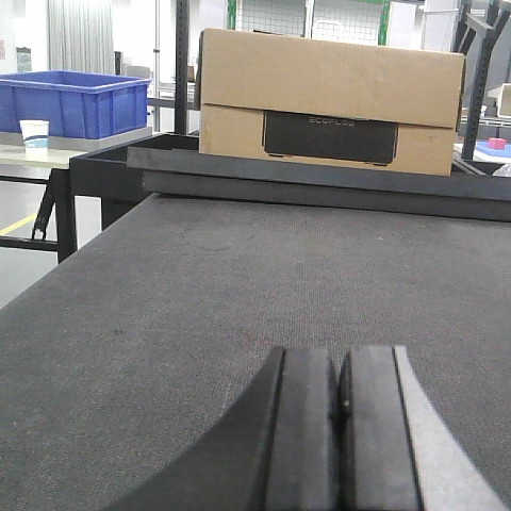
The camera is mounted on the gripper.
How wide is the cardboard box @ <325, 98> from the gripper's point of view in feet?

Roughly 0.7 feet

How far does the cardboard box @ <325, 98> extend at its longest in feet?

Roughly 1.5 feet

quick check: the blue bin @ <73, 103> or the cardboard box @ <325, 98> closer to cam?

The cardboard box

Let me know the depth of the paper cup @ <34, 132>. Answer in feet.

Roughly 4.4 feet

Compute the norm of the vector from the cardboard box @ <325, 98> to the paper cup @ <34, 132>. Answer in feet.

Roughly 2.8 feet

